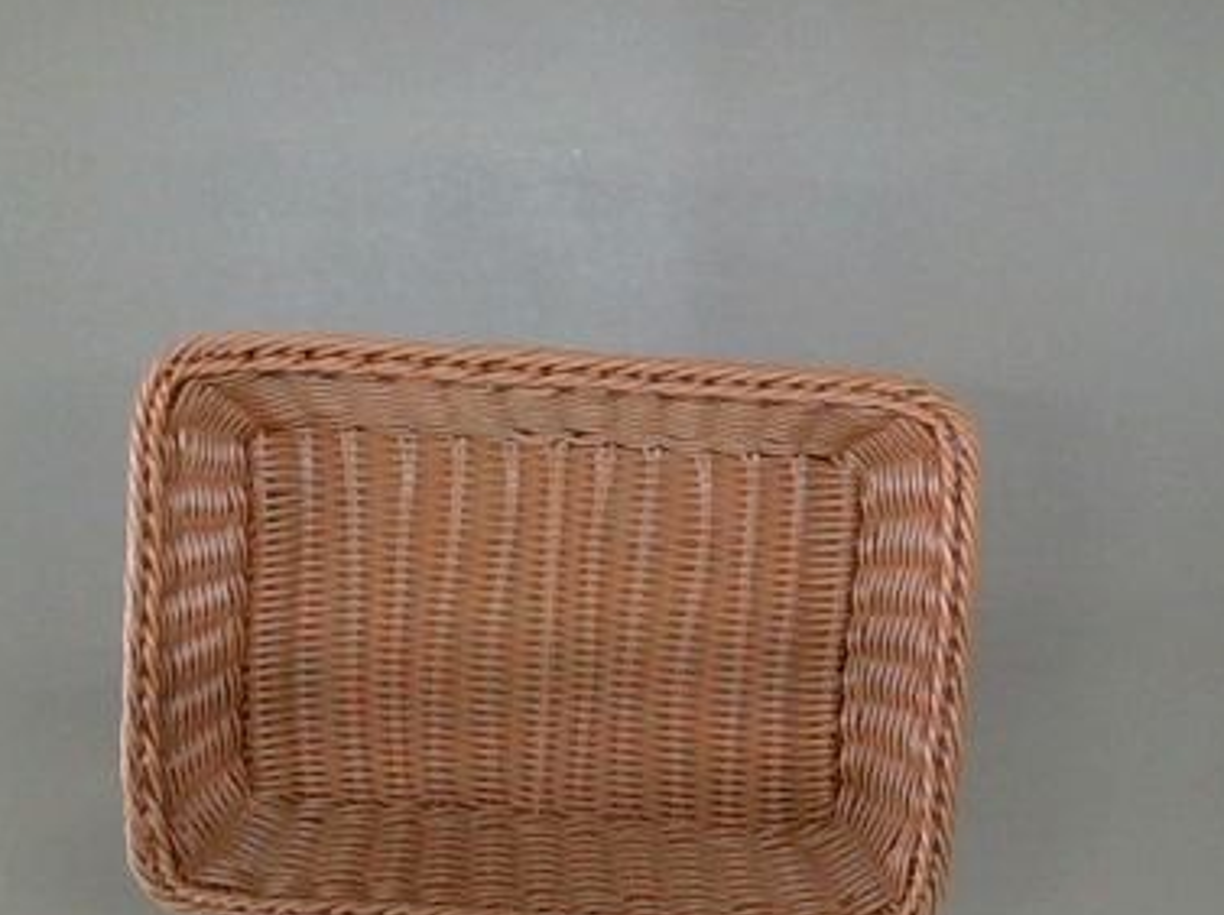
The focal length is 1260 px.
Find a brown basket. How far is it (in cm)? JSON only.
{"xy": [563, 647], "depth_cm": 56.7}
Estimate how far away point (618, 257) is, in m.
0.56
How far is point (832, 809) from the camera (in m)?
0.57
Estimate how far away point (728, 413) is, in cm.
52.4
